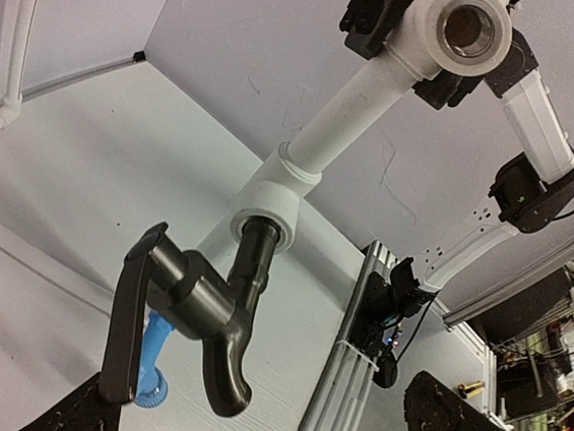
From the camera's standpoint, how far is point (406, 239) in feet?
2.52

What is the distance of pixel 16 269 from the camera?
337 millimetres

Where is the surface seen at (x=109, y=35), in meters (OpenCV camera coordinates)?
(-0.374, -0.388, 0.602)

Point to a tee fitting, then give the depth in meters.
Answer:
(264, 199), 0.193 meters

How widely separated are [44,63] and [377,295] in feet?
2.58

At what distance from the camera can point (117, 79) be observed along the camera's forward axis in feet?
2.10

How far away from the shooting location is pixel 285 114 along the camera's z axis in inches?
28.45

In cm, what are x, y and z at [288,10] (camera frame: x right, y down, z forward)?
(0.7, -40.4, 60.2)

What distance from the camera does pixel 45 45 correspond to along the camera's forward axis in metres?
0.46

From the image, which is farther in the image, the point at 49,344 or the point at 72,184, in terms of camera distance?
the point at 72,184

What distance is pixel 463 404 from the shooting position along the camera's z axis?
7.3cm

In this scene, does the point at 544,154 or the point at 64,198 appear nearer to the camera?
the point at 544,154

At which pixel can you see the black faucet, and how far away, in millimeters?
(209,304), 133 millimeters

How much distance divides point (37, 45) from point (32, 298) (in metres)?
0.44

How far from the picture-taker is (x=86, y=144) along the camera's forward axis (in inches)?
20.01

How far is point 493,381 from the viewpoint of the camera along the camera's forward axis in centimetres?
81.2

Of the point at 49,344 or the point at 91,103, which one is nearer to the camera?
the point at 49,344

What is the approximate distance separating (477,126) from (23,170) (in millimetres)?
789

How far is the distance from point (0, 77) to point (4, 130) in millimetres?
88
